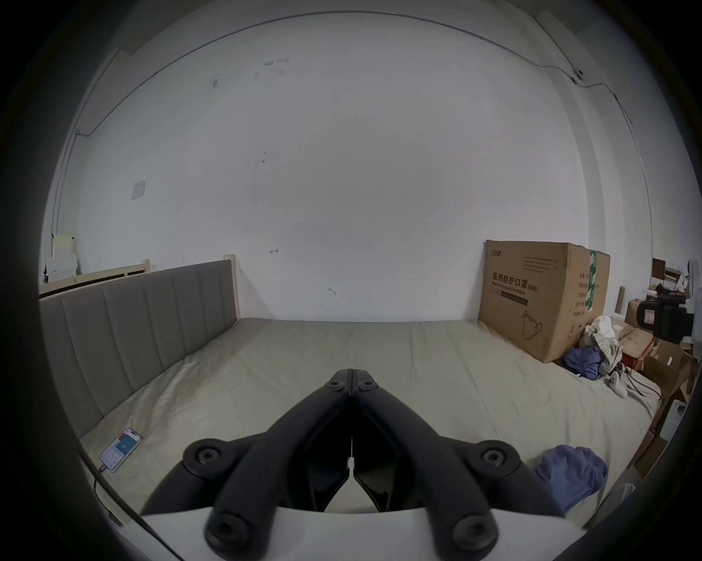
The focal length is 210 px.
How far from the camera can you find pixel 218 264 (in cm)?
94.2

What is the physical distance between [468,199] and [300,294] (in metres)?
1.146

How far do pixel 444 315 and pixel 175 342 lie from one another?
137.7cm

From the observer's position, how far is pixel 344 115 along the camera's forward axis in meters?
0.971

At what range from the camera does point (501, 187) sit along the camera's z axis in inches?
40.44

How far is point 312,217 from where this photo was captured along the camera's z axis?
3.547 ft

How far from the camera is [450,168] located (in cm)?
102.1

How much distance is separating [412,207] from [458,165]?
42.2 cm

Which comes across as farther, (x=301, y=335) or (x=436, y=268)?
(x=436, y=268)

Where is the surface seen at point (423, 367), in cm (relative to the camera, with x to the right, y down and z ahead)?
(26.0, 30.9, 67.4)

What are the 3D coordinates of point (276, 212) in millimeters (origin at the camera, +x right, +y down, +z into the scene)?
(-419, -387, 1075)

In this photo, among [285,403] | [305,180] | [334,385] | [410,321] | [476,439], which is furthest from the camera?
[410,321]

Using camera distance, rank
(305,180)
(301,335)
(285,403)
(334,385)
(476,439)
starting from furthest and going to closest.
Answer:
1. (305,180)
2. (301,335)
3. (285,403)
4. (476,439)
5. (334,385)

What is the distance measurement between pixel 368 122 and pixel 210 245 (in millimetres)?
1216

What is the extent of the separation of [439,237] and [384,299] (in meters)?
0.474

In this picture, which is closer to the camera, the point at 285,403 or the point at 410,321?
the point at 285,403

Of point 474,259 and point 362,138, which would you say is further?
point 474,259

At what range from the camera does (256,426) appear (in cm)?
38.7

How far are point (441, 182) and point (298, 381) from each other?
121.0 cm

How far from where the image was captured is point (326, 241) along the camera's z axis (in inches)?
43.46

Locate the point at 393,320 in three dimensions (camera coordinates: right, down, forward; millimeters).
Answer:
(247, 228, 1184)

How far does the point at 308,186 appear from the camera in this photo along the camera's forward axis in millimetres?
1051

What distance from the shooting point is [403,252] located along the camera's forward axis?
1.112 m
